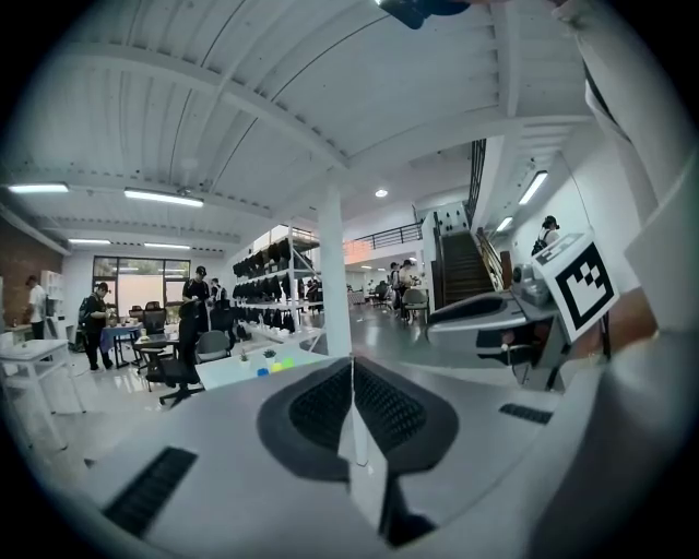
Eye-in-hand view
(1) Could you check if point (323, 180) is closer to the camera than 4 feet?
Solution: No.
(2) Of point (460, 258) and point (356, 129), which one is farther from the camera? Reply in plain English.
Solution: From the camera's viewpoint, the farther of point (356, 129) and point (460, 258) is point (460, 258).
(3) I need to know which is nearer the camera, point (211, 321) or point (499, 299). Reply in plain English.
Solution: Checking point (211, 321) against point (499, 299), the one with less depth is point (499, 299).
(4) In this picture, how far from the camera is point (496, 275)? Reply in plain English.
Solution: Point (496, 275) sits 10.2 feet from the camera.
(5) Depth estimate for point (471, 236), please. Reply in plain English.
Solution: The depth of point (471, 236) is 16.7 feet.
